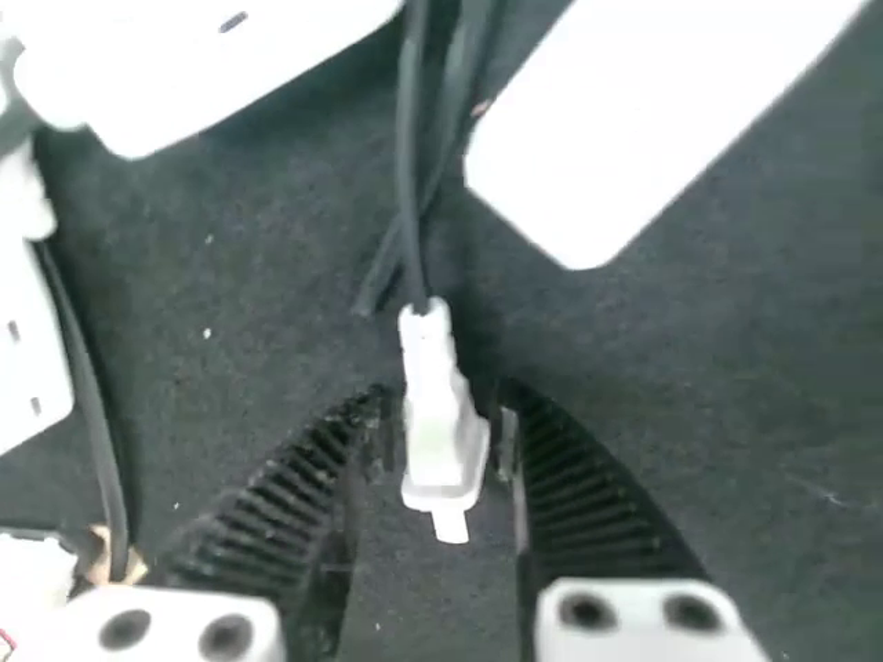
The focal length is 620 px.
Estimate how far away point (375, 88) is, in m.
0.098
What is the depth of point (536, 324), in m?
0.116
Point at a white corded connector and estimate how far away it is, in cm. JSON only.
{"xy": [446, 435], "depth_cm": 11.7}
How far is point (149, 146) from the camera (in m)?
0.089
